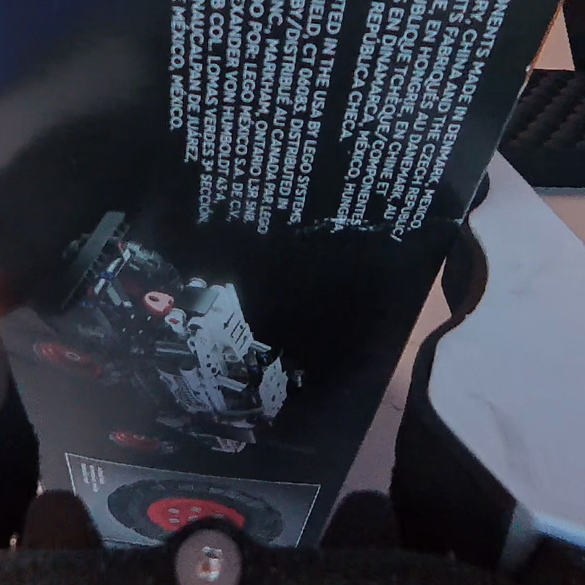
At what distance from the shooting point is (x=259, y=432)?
0.149m

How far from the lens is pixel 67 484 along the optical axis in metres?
0.172

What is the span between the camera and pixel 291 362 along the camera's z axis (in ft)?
0.419

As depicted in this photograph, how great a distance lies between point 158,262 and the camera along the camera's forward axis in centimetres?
10.5

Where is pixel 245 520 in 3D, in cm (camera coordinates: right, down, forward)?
(-1.6, 6.4, 18.6)

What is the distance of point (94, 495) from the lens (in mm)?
177

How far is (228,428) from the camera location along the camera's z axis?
0.147 meters

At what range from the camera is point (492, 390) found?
7.9 cm

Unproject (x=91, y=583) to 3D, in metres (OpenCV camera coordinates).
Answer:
(-0.018, 0.024, 0.054)

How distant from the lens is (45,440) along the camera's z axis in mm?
154

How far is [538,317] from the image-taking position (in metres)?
0.090
